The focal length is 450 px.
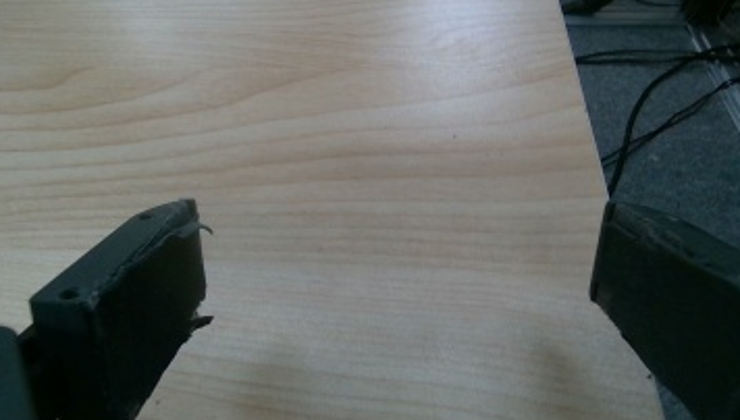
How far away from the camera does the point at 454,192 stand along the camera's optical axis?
0.456 ft

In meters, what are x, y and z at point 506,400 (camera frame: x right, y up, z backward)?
(0.031, -0.044, -0.106)

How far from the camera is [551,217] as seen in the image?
0.433 ft

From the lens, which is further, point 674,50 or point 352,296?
point 674,50

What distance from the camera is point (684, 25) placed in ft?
4.251

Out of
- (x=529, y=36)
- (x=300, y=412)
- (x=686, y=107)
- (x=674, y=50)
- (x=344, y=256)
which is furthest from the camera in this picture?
(x=674, y=50)

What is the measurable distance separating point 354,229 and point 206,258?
0.044 meters

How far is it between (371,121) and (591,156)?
7.3 centimetres

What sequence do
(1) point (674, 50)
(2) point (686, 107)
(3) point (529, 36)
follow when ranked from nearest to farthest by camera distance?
(3) point (529, 36)
(2) point (686, 107)
(1) point (674, 50)

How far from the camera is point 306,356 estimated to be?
0.114 meters

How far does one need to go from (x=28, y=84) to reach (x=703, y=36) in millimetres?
1601

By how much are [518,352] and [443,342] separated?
0.059 ft

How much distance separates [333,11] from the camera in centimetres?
19.7

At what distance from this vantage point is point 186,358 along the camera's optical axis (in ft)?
0.375

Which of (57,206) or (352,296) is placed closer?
(352,296)

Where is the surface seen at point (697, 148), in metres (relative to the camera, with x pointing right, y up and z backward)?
(0.761, 0.143, -1.053)

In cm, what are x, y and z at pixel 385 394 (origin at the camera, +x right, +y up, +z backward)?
(0.4, -4.3, -10.8)

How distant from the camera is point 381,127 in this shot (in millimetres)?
156

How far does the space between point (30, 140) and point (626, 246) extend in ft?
0.630

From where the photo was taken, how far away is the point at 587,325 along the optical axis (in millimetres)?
114

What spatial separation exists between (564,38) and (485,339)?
0.129m

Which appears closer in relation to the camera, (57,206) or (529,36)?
(57,206)

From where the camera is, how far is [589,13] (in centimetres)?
132.7
